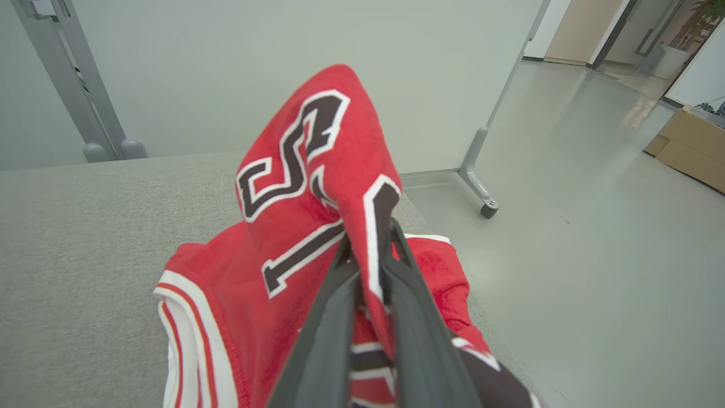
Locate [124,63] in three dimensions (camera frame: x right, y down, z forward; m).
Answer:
(-0.436, -0.257, 0.496)

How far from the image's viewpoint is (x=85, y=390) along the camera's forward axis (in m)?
0.167

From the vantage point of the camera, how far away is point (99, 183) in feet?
0.998

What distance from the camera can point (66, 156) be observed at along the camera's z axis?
0.550m

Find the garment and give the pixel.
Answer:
(226, 305)

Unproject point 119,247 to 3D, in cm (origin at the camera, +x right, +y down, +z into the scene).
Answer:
(-21.7, 4.0, 24.5)

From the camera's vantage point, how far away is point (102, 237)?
0.819 ft

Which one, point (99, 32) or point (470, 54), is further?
point (470, 54)

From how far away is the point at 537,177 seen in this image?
1.263 m

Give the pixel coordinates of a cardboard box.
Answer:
[691, 149]

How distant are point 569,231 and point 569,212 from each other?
0.424 ft

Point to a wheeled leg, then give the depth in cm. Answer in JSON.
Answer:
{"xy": [482, 195], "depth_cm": 100.1}

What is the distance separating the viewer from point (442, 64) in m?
0.736

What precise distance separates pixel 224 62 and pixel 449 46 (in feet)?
1.762

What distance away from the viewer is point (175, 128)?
1.980ft

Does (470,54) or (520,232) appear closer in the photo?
(470,54)

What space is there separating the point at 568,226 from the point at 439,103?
73.0 cm

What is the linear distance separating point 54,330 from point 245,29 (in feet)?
1.799

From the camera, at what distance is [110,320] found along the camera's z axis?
0.199 metres

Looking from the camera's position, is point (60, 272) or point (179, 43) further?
point (179, 43)
